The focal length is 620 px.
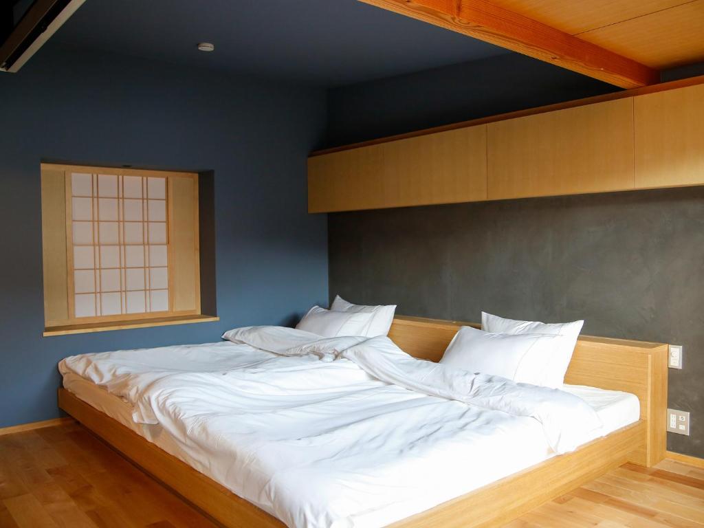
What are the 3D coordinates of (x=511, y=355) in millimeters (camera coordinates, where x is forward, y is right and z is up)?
(3510, 906, -523)

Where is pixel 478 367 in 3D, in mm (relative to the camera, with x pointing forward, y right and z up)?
(3574, 736, -600)

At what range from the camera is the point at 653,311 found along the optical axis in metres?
3.51

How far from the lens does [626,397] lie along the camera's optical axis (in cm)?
332

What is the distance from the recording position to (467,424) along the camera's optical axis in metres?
2.76

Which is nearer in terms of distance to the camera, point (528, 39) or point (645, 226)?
point (528, 39)

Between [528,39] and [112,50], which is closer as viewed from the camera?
[528,39]

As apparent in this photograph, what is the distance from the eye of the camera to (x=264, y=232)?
17.6ft

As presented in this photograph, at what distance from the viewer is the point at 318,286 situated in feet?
18.8

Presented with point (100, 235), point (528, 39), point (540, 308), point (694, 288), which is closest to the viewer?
point (528, 39)

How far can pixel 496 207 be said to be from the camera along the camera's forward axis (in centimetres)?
430

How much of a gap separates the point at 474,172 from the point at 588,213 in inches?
30.5

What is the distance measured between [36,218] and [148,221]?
96 cm

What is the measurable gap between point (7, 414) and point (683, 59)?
15.4 ft

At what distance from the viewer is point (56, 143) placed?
4.32 m

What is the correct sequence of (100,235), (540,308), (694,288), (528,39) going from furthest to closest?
(100,235), (540,308), (694,288), (528,39)

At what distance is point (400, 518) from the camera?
2.19 metres

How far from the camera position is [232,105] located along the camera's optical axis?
5.14 m

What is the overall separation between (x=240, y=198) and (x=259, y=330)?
3.82 feet

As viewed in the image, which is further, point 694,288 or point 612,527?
point 694,288

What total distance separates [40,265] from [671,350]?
160 inches

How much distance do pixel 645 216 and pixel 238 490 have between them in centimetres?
266

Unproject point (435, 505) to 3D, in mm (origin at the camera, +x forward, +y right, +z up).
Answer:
(2311, 313, -906)
